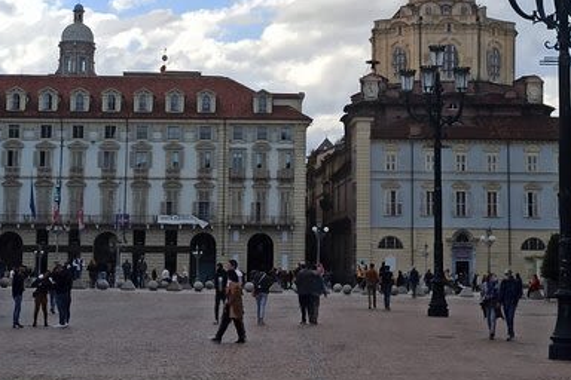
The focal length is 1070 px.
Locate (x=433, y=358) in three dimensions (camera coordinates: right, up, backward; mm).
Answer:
(2626, -2996, -18884)

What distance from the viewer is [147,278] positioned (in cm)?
7933

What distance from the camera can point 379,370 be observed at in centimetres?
1666

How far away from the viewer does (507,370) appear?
16.9m

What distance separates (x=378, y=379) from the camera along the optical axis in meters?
15.4

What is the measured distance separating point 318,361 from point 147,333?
8.01 metres

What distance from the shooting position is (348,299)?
52.6 meters

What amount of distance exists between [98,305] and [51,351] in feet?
69.2

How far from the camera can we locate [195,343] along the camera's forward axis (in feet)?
72.1

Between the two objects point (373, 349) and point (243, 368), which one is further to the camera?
point (373, 349)

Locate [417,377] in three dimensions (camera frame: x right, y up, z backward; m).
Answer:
(1.93, -2.76, -15.62)

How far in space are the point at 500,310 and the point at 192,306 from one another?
18.5 m

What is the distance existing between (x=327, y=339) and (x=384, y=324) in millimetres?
6352

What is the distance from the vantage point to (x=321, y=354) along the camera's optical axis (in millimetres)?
19527

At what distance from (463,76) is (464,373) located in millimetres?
15411

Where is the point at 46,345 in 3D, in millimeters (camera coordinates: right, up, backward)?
(-4789, -3123, -21631)

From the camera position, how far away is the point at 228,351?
2007 cm

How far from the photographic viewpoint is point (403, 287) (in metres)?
72.4

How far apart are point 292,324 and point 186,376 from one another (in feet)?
44.0
